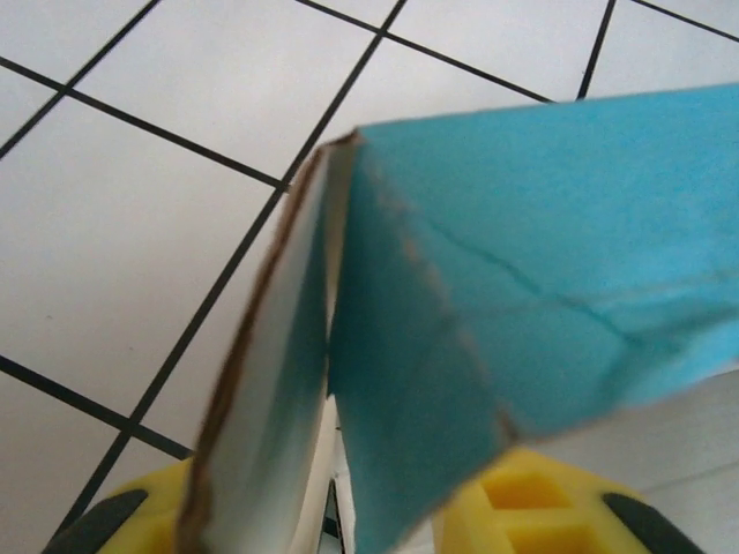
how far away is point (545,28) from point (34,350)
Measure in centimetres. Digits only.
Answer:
26.6
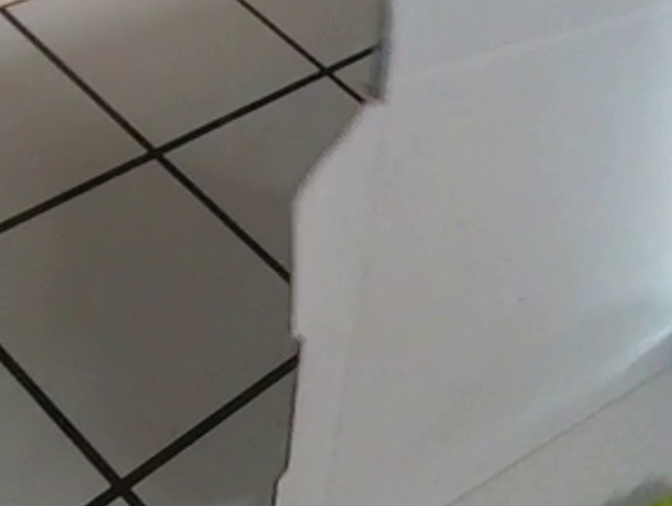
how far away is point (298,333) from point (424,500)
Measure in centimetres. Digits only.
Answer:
11.7
